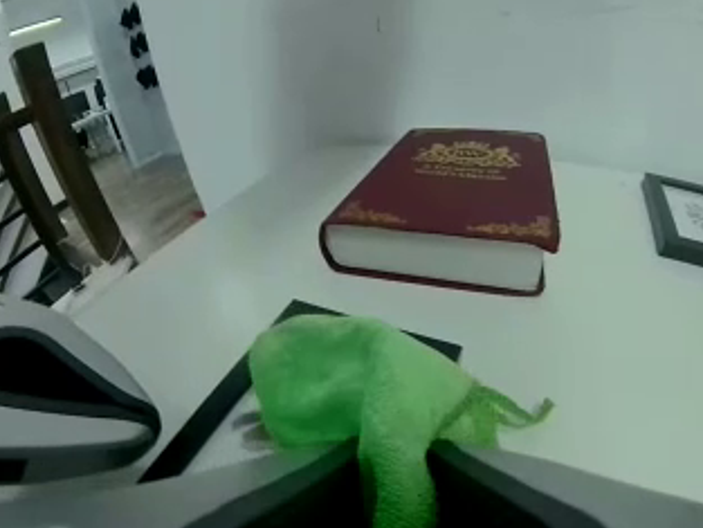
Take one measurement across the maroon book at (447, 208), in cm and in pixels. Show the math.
Real span: about 14.7 cm
Endpoints: (344, 201), (555, 216)
Apparent span = sqrt((555 - 344)^2 + (216 - 201)^2) = 212 px
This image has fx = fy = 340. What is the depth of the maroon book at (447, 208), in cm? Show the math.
Distance from the camera = focal length * real span / apparent span = 340 * 14.7 / 212 = 23.6 cm
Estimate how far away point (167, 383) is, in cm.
18.2
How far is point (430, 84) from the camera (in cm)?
40.5
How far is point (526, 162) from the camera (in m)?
0.277
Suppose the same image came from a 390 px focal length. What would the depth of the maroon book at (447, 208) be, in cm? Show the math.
Distance from the camera = focal length * real span / apparent span = 390 * 14.7 / 212 = 27.0 cm
